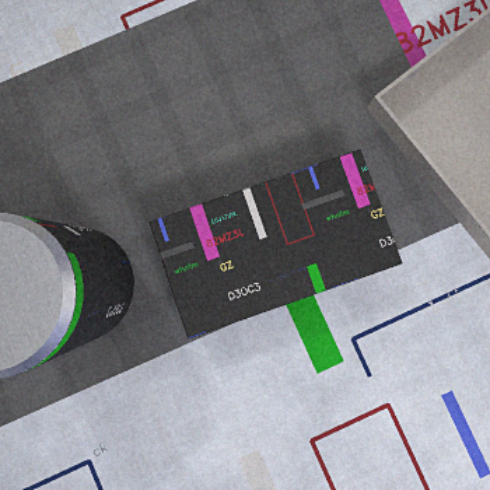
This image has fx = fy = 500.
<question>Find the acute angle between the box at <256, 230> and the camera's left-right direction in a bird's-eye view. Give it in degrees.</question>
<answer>19 degrees</answer>
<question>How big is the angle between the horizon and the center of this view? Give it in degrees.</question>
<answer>87 degrees</answer>
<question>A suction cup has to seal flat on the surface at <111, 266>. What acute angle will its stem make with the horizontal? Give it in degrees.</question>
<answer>0 degrees</answer>
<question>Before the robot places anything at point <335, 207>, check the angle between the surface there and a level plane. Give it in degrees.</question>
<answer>0 degrees</answer>
